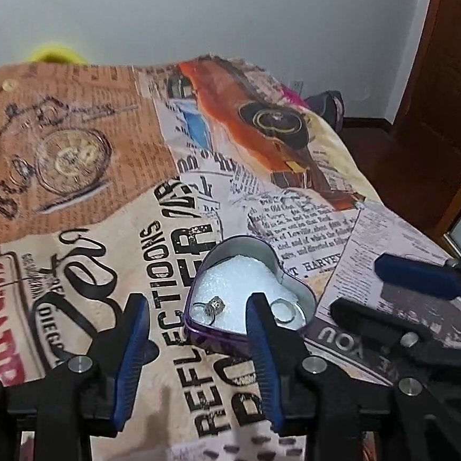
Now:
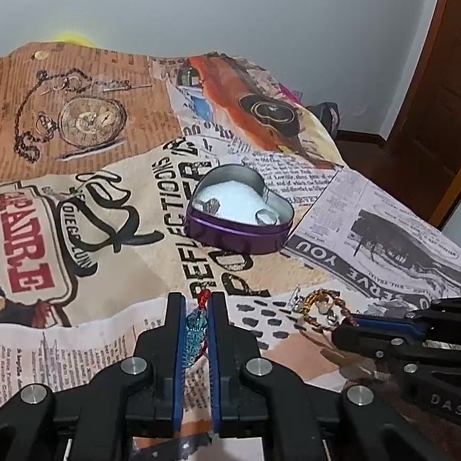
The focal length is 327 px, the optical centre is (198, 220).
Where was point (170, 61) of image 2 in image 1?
[157, 70]
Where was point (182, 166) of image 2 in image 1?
[176, 235]
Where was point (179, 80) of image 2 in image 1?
[169, 92]
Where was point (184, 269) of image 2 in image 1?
[187, 398]
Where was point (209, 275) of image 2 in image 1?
[216, 401]
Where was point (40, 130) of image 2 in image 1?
[15, 179]
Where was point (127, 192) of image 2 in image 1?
[113, 275]
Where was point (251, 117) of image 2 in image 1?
[253, 130]
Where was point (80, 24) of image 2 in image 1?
[60, 33]
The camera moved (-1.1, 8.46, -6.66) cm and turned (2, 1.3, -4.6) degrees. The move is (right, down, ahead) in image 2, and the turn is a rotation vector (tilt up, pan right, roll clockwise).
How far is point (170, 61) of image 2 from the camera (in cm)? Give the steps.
In image 1: (157, 70)
Lens distortion: too large to triangulate
Depth by eye ~ 82.7 cm
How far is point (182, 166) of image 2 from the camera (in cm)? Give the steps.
In image 1: (176, 235)
Lens distortion: small
Corrected for the turn = (176, 235) rotated by (-2, -1.3, 4.6) degrees = (167, 244)
Disparity in y = 244 - 166 = 78 px
Pixels from centre = 244 - 220 = 24 px
Depth = (focal length * move down - pixels from centre * move ahead) / disparity = (327 * 8.46 - 24 * (-6.66)) / 78 = (2766.42 - (-159.84)) / 78 = 2926.26 / 78 = 37.5 cm
